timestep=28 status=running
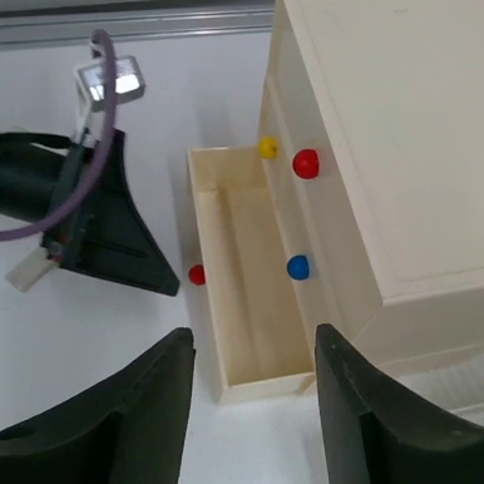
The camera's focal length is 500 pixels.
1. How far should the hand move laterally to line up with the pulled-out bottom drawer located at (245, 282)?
0.020 metres left, approximately.
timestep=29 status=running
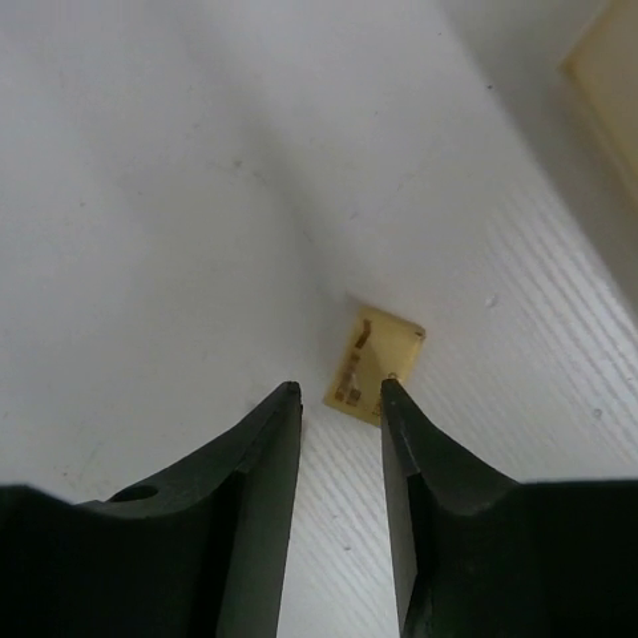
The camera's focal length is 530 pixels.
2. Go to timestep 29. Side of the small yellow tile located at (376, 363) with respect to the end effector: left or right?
Looks like right.
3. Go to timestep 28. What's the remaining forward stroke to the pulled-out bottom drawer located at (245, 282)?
Close to 0.227 metres.
